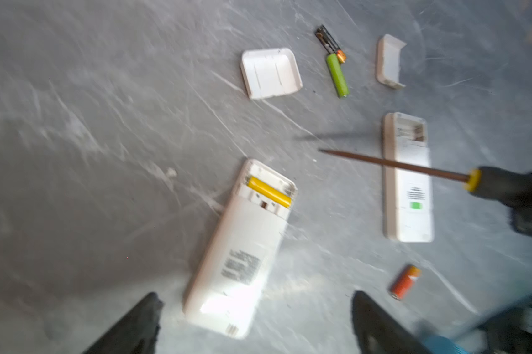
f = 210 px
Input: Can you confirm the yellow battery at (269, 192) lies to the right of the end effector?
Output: Yes
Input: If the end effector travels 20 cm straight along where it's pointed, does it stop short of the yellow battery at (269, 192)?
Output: No
